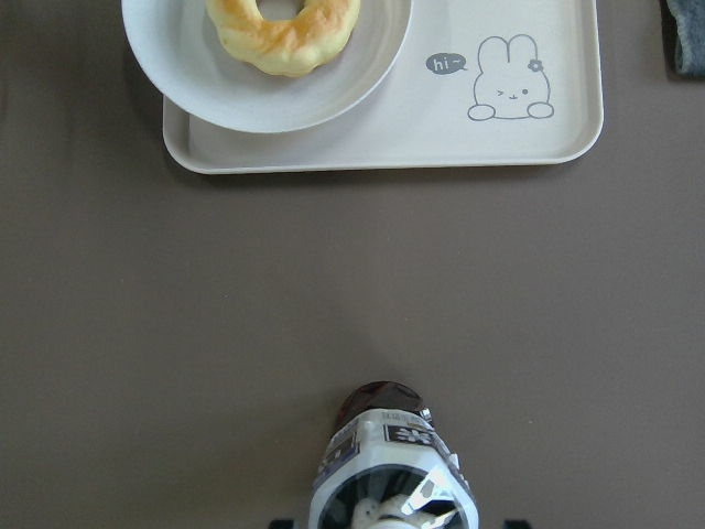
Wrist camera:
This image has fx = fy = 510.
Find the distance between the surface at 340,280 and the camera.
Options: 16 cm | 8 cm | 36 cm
36 cm
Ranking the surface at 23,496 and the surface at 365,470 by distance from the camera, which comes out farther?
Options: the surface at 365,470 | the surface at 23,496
the surface at 23,496
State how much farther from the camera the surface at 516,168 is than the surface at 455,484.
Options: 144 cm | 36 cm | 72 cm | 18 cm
18 cm
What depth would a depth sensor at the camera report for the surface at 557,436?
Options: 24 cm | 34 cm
34 cm
